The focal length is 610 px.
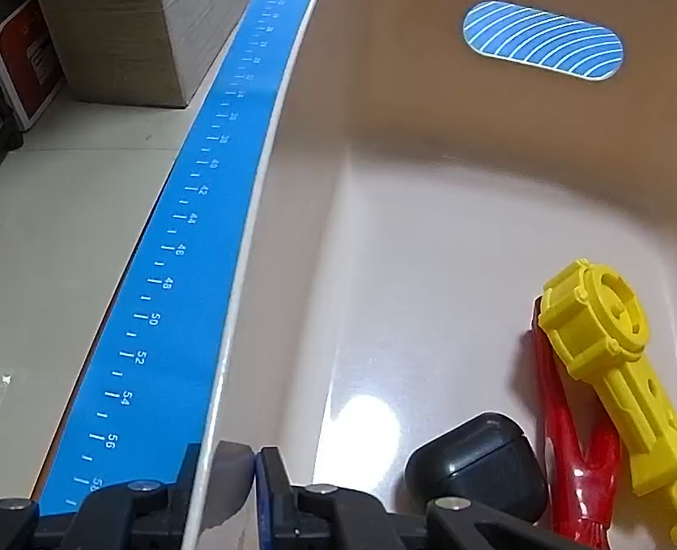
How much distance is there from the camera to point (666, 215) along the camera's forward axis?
0.284 metres

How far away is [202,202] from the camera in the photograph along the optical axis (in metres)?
0.287

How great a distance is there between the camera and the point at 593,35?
41.2 centimetres

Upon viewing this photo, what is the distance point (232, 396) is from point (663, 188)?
26.6 cm

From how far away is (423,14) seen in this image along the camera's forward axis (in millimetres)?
258

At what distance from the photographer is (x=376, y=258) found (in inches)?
10.45

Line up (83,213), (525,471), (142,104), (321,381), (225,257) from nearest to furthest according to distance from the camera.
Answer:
(525,471) → (321,381) → (225,257) → (83,213) → (142,104)

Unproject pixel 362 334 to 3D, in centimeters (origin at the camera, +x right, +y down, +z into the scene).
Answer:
(1.0, 2.4, 24.3)

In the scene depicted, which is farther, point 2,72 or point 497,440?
point 2,72

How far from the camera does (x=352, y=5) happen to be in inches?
9.17

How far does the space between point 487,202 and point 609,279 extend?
0.087 m

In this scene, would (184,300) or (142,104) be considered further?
(142,104)

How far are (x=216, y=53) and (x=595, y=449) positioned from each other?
104.6 centimetres

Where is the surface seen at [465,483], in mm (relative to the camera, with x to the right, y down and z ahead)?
(41, 63, 177)

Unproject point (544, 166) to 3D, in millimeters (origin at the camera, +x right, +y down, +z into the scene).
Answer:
(109, -57, 301)

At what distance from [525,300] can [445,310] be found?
1.48 inches

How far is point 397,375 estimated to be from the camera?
0.234m

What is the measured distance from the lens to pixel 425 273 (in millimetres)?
263

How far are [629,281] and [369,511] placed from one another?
230 mm

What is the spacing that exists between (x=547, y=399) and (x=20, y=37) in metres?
1.028

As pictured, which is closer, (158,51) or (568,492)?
(568,492)

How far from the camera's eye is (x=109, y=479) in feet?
0.670

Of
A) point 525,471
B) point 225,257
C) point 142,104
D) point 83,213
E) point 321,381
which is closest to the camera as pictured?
point 525,471
